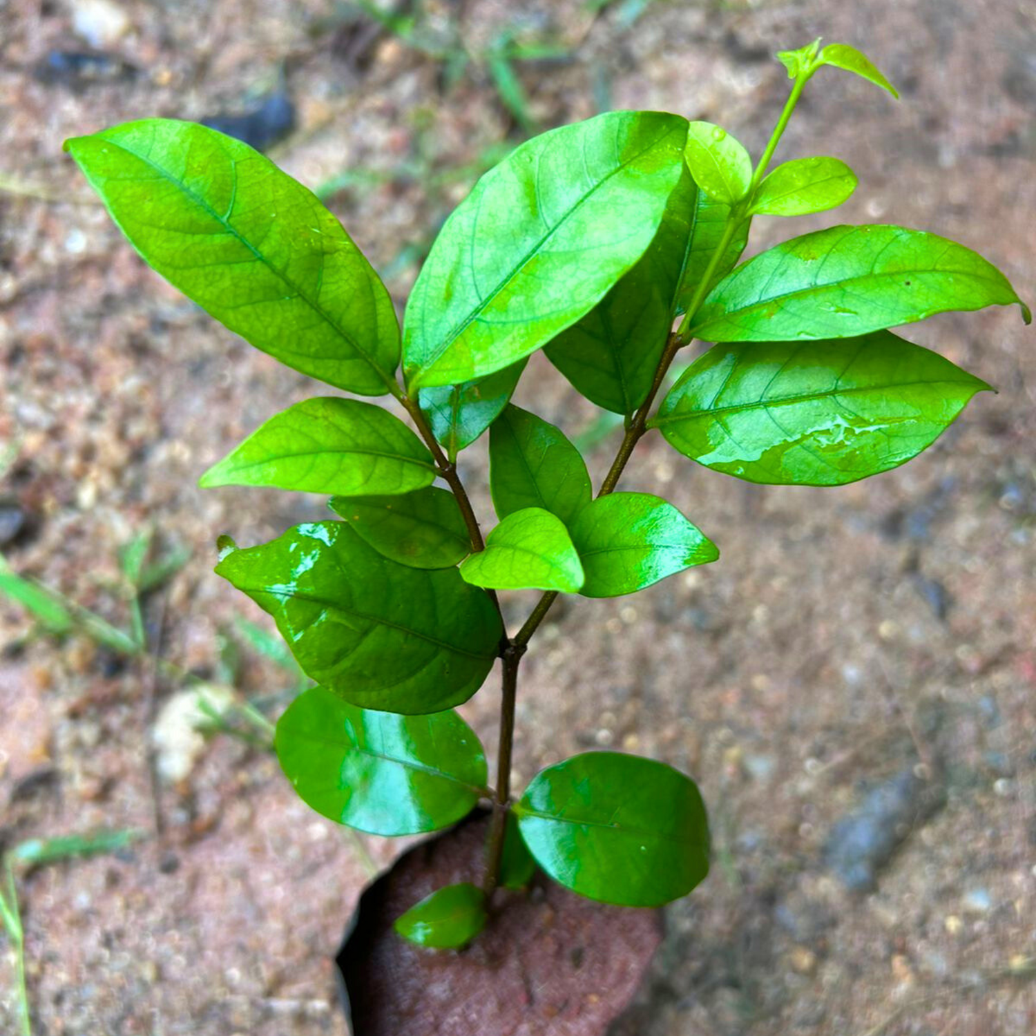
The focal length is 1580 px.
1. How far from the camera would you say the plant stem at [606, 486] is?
29.7 cm
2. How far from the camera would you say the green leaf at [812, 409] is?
27.7 cm
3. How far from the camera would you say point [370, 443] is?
26.7 cm
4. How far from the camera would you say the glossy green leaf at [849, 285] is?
27.0 cm
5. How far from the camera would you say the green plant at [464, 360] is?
26.2 cm
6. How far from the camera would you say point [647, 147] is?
25.6 cm
